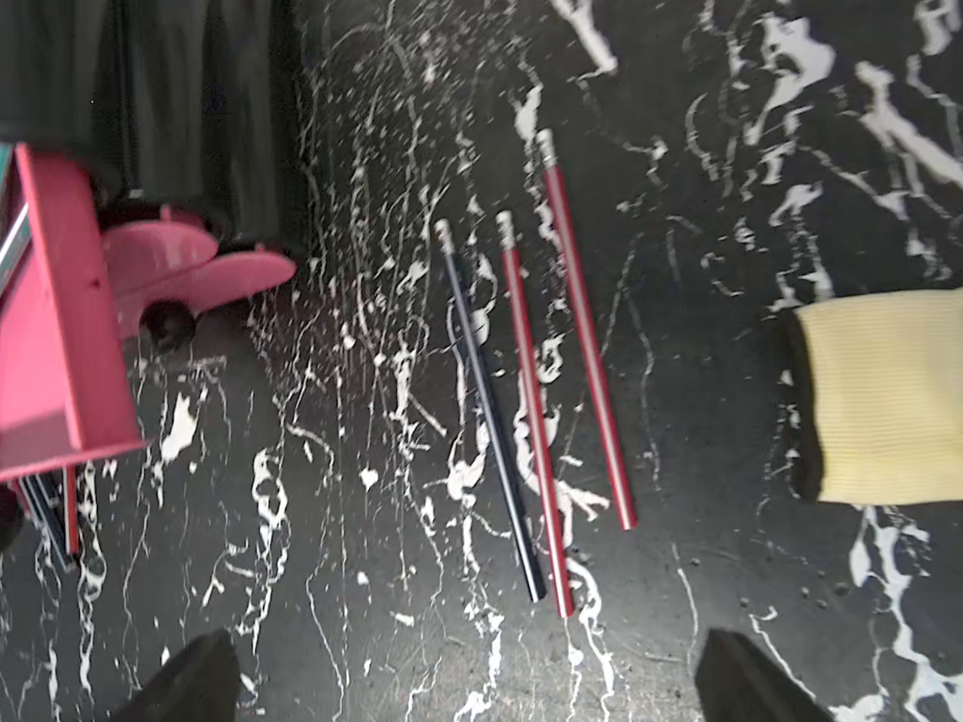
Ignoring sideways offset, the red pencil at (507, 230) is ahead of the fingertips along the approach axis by 227 mm.
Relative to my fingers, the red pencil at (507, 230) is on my right.
